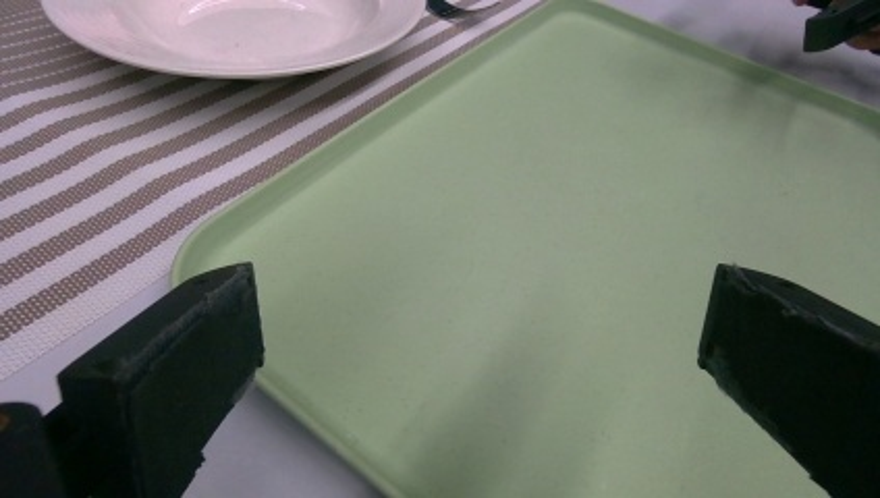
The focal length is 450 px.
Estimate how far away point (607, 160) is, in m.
0.258
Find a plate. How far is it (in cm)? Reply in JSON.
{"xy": [227, 32], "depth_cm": 28.5}
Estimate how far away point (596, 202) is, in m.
0.235
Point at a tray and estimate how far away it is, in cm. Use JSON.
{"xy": [580, 208], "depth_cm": 23.0}
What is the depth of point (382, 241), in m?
0.202
